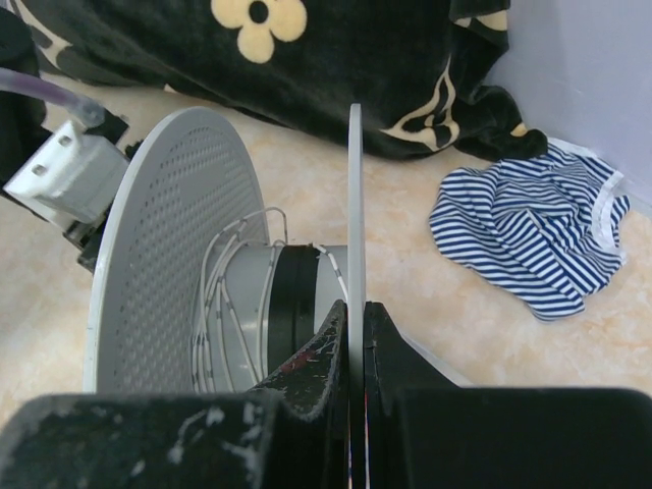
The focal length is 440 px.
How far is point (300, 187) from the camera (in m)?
0.603
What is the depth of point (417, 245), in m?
0.570
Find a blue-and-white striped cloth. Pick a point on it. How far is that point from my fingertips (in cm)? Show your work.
Where the fingertips would meet: at (363, 308), depth ≈ 14.9 cm
Blue-and-white striped cloth: at (526, 216), depth ≈ 52.7 cm
Forward = object depth - fingertip depth = 52.7 - 14.9 = 37.8 cm
Right of the fingertips ≈ 18.5 cm
Down from the fingertips ≈ -5.8 cm
Distance = √(forward² + right² + down²) = √(37.8² + 18.5² + (-5.8)²) = 42.5 cm
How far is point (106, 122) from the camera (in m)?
0.235
